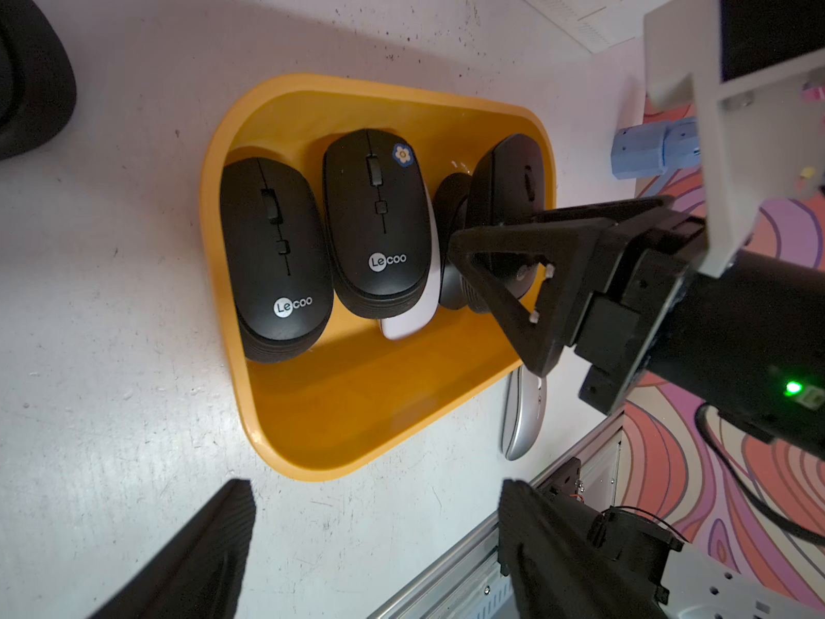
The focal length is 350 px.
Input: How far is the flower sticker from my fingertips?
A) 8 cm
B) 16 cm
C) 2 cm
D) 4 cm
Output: B) 16 cm
